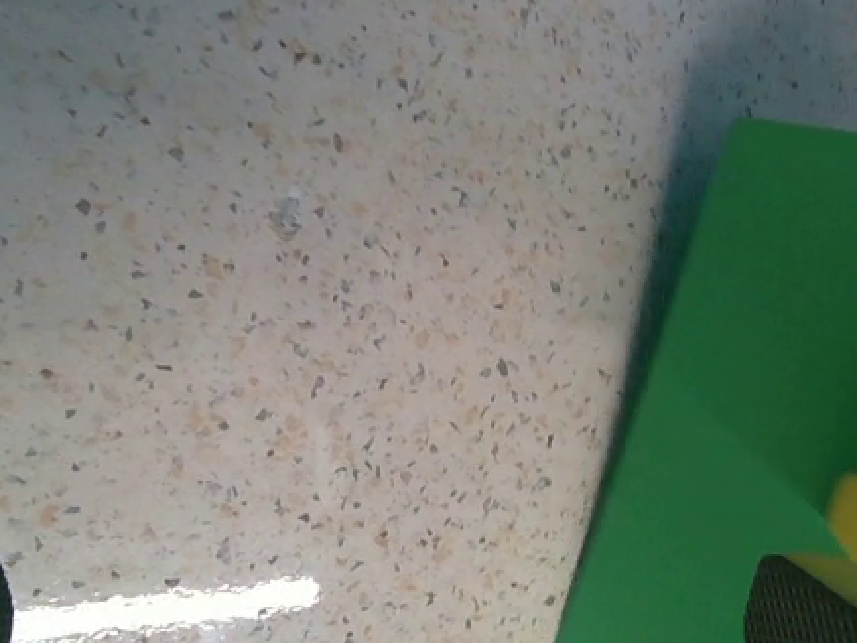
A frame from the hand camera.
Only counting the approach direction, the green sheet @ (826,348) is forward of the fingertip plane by 10 cm.
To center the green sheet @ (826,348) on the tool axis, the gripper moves 11 cm right and 2 cm down.
